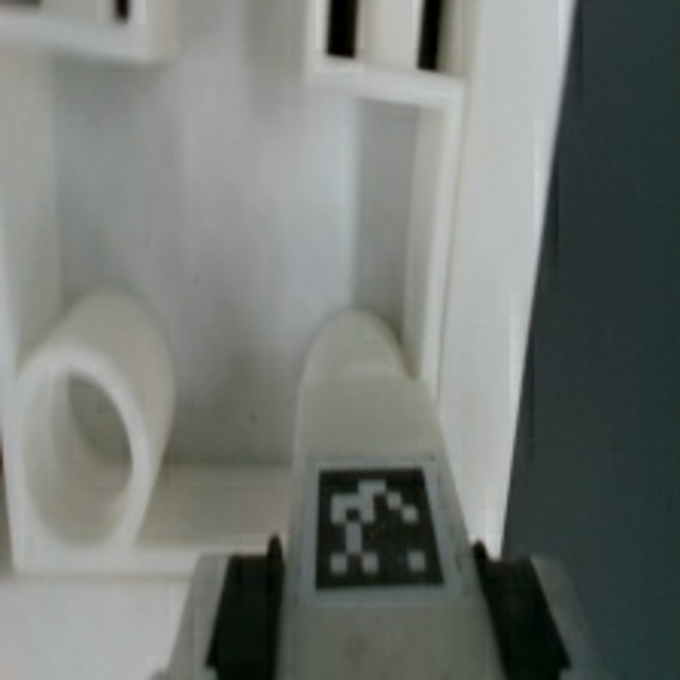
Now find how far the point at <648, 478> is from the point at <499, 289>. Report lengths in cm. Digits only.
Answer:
8.9
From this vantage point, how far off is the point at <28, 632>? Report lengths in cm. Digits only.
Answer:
12.1
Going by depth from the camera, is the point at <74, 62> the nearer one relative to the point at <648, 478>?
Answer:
yes
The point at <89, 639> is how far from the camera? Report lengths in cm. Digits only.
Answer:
12.2
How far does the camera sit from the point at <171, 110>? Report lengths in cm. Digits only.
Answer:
12.7
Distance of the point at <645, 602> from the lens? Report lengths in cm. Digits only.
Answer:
17.4
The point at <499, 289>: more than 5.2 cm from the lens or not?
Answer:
yes
